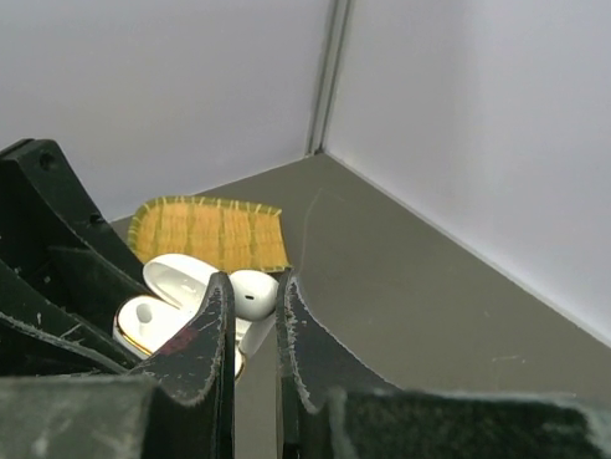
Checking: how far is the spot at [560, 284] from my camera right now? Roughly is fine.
roughly 714 millimeters

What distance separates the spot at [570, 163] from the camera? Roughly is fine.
roughly 651 millimeters

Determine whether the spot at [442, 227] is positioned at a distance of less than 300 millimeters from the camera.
no

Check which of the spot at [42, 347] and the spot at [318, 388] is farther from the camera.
the spot at [42, 347]

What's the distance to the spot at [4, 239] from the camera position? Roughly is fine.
roughly 191 millimeters

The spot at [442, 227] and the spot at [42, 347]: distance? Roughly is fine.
roughly 718 millimeters

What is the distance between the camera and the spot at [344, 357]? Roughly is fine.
roughly 88 millimeters

